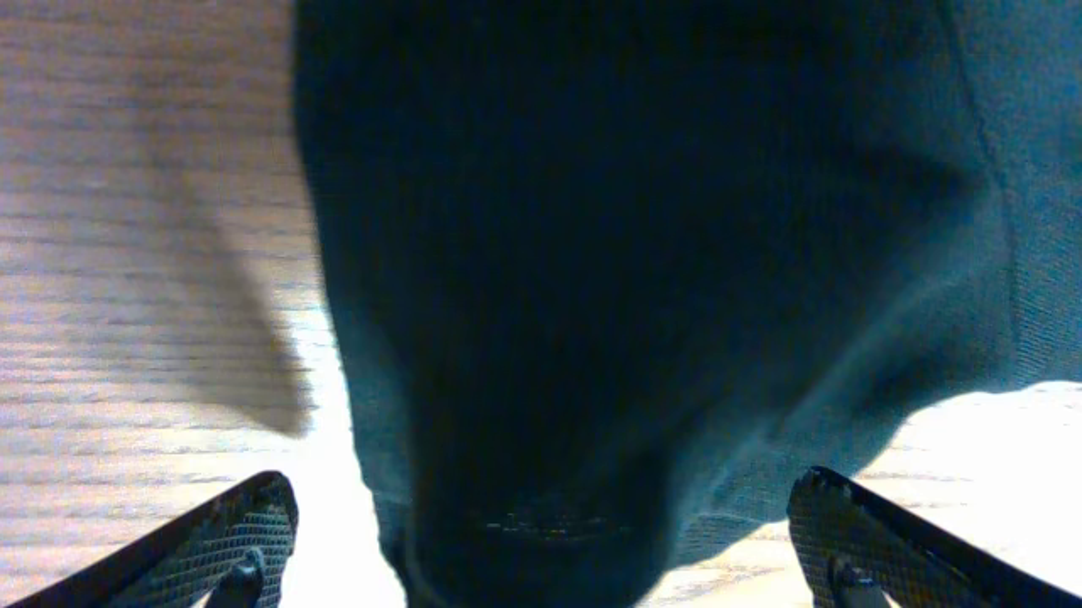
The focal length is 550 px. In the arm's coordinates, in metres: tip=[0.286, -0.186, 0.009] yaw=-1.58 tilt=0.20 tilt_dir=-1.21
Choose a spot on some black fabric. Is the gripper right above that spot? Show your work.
Black fabric: at (700, 217)
Spot straight below the gripper: (527, 448)
Gap right in the image: about 0.031 m
Gap up in the image: about 0.045 m
Image right, in the arm's axes = (cos(yaw), sin(yaw)) = (cos(-1.58), sin(-1.58)) = (-0.009, -1.000)
Image up, in the arm's axes = (-sin(yaw), cos(yaw)) = (1.000, -0.009)
Move = gap right * image right + gap up * image up = 0.031 * (-0.009, -1.000) + 0.045 * (1.000, -0.009) = (0.045, -0.031) m
Target = tip + move = (0.286, -0.186) + (0.045, -0.031) = (0.331, -0.217) m
Length of the move = sqrt(0.045^2 + (-0.031)^2) = 0.055 m
Lined up (within 0.02 m)? 0.055 >= 0.02, so no
